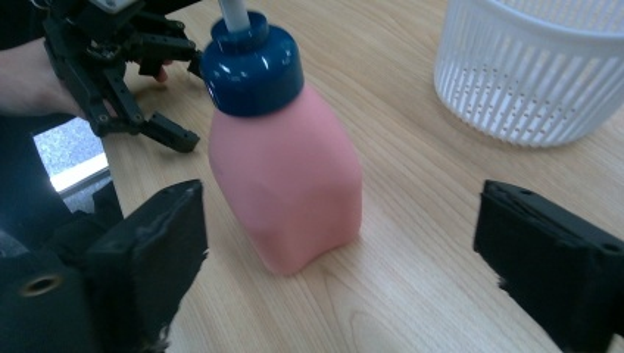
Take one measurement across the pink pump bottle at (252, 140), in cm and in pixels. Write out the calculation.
Physical size: about 5.3 cm
Endpoints: (211, 164), (322, 101)
Apparent size = sqrt((322 - 211)^2 + (164 - 101)^2) = 128 px
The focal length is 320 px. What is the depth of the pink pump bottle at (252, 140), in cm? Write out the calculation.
Distance = focal length * physical size / apparent size = 320 * 5.3 / 128 = 13.2 cm
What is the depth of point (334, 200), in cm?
15.4
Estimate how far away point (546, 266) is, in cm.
7.0
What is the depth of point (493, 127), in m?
0.226
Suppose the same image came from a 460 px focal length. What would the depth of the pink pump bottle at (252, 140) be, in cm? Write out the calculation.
Distance = focal length * physical size / apparent size = 460 * 5.3 / 128 = 19.0 cm
